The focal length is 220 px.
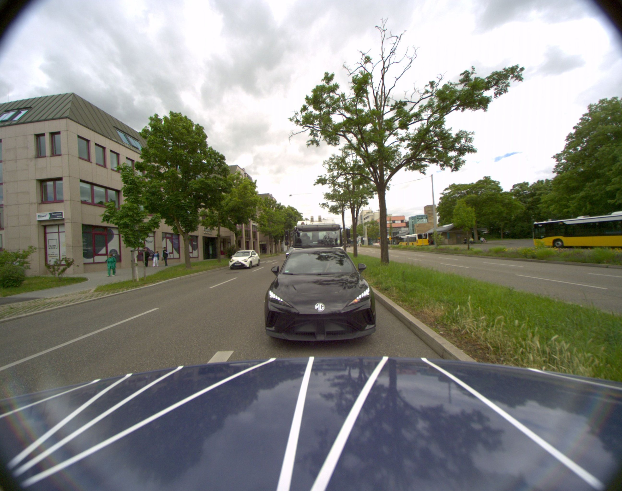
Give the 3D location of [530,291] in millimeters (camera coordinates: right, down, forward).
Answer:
(6730, 1350, 6745)

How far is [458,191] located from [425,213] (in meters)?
26.7

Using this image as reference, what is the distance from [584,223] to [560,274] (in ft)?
55.1

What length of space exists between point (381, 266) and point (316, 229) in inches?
182

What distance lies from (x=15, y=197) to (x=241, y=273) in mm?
17584

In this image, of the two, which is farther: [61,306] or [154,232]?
[154,232]

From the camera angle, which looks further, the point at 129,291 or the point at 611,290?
the point at 129,291

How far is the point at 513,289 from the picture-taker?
710 cm

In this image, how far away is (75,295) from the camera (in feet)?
30.9

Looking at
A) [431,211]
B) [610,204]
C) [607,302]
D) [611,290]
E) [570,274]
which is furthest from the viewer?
[431,211]

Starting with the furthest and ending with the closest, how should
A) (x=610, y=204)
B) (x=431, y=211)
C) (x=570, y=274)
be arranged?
1. (x=431, y=211)
2. (x=610, y=204)
3. (x=570, y=274)

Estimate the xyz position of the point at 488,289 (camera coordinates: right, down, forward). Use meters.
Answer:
(5.22, 1.23, 6.45)

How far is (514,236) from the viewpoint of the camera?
197ft

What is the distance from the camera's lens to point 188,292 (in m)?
8.87

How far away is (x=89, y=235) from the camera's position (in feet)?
55.0

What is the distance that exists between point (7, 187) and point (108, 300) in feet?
59.2

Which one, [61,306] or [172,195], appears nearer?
[61,306]

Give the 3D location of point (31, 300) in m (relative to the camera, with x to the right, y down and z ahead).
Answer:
(-11.64, 2.16, 9.07)

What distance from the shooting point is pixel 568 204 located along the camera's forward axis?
939 inches

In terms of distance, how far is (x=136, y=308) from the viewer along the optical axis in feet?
21.7

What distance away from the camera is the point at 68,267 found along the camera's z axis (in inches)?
499

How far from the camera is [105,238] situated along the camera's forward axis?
18.0 meters

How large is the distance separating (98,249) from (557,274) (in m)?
29.3
